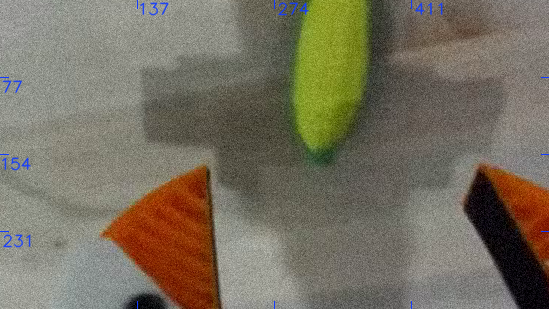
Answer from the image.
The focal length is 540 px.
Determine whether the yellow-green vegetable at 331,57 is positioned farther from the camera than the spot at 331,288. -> No.
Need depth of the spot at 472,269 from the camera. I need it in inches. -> 12.7 inches.
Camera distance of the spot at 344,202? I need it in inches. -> 12.1 inches.
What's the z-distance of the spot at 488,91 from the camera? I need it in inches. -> 11.6 inches.
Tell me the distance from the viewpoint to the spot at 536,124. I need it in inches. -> 11.9 inches.
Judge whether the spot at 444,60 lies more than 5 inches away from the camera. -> Yes.
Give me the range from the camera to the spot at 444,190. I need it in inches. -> 12.1 inches.
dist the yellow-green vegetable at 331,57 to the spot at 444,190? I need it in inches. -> 4.4 inches.
